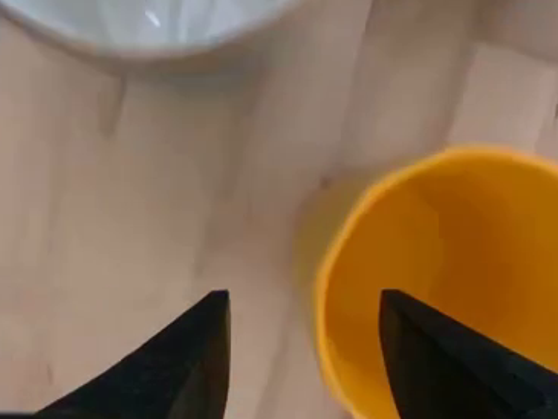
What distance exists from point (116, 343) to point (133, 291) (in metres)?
0.025

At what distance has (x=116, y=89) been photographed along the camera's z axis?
0.208m

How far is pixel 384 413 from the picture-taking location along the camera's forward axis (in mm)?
141

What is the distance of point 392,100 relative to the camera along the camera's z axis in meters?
0.223

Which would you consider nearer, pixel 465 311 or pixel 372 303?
pixel 465 311

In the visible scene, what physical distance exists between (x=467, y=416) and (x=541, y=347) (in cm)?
10.6

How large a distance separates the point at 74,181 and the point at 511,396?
0.192 m

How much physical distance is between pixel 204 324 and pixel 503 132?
0.638 ft

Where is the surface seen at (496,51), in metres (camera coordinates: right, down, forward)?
(0.097, -0.071, 0.226)

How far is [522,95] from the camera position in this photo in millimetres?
230

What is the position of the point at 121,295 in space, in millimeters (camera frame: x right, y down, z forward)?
(-70, 38, 217)

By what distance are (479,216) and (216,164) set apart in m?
0.109

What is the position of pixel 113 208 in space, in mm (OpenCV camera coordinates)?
(-72, 0, 213)

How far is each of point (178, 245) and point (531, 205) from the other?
0.139 meters

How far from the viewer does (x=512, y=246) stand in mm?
179

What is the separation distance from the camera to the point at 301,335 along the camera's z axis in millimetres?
228

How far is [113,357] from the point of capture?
21.9 centimetres

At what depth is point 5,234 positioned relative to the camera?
0.208 meters

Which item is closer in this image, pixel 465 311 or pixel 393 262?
pixel 465 311

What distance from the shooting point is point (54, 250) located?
0.211 m
